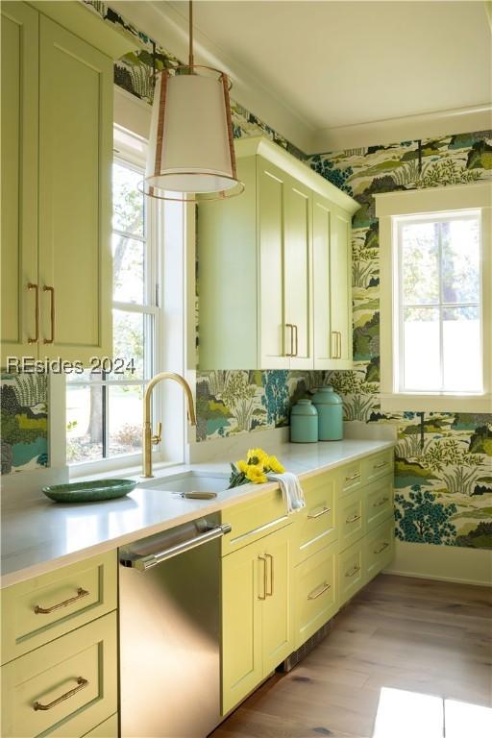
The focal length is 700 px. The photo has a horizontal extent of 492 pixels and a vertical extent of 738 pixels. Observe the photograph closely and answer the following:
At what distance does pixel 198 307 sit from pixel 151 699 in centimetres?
187

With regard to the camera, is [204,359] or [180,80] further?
[204,359]

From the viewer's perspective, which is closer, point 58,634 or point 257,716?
point 58,634

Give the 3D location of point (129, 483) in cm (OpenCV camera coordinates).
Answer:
(-41, 40, 242)

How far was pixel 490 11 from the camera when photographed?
1656mm

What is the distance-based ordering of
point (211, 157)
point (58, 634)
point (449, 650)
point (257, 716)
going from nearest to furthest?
1. point (58, 634)
2. point (211, 157)
3. point (257, 716)
4. point (449, 650)

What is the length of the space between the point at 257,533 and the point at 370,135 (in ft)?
9.84

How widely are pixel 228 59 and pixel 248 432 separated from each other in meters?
1.93

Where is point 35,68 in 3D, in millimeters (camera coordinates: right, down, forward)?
(-602, -856, 1984)

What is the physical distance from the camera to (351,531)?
146 inches

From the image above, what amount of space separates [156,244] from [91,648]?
1.96m

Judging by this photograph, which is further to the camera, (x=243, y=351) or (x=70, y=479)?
(x=243, y=351)

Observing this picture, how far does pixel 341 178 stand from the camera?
15.4 feet

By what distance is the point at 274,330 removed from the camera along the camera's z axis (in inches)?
135

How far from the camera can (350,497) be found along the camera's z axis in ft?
12.0

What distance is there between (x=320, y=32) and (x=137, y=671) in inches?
112

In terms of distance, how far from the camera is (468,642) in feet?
10.8

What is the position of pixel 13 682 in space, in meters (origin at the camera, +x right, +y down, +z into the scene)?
(-0.49, 0.67, 1.48)

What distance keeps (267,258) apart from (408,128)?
173 cm

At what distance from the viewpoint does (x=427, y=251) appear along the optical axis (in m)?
4.53

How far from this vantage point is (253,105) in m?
3.85

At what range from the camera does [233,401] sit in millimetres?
3688

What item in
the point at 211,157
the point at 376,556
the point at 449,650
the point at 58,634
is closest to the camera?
the point at 58,634
